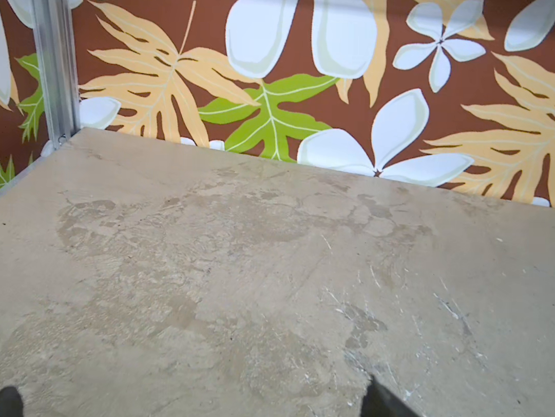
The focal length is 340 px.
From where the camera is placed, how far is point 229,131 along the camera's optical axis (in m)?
0.514

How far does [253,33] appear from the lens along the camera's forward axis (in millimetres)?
450

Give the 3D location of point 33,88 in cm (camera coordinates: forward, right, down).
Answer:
(41.1, -33.2, -15.5)

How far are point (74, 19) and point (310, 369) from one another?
49.0 centimetres

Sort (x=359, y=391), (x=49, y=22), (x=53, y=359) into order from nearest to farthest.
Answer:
(x=53, y=359) < (x=359, y=391) < (x=49, y=22)

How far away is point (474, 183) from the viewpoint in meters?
0.567

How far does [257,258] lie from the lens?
1.052 feet

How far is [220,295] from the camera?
10.77 inches

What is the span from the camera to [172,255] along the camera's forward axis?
296 mm

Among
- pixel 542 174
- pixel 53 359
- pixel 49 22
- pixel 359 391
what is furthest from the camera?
pixel 542 174

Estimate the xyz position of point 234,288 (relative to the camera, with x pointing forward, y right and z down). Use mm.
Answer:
(283, -37, 62)

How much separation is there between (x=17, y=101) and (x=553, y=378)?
0.579 meters

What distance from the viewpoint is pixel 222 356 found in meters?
0.232

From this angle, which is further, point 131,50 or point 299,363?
point 131,50

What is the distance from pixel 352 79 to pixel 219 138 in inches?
7.62

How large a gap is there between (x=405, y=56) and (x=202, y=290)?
378mm

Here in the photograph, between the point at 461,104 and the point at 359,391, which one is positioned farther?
the point at 461,104

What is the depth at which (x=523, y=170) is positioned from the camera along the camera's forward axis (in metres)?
0.559

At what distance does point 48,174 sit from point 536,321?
1.585ft

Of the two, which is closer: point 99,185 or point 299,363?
point 299,363

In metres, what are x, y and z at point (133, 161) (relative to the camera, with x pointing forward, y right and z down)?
(0.413, -0.185, -0.057)

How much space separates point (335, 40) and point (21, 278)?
0.429m

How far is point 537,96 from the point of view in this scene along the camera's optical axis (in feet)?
1.669
